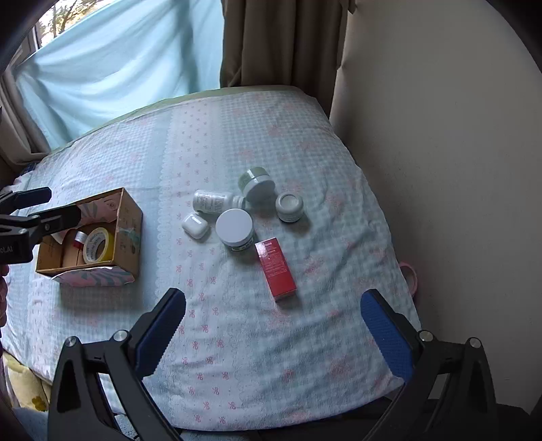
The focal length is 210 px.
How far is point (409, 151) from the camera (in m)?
0.45
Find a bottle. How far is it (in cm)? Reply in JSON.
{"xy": [206, 201], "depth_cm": 40.3}
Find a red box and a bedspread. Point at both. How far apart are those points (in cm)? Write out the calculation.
Red box: at (281, 282), depth ≈ 33.7 cm
Bedspread: at (245, 360), depth ≈ 30.8 cm
Difference in the image plane ≈ 15.1 cm
Depth difference = 33.7 − 30.8 = 2.9 cm
Total distance = √(difference in the image plane² + depth difference²) = √(15.1² + 2.9²) = 15.4 cm
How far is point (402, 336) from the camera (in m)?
0.07
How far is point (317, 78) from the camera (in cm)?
69.1
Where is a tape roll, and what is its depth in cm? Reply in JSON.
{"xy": [98, 244], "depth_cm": 38.7}
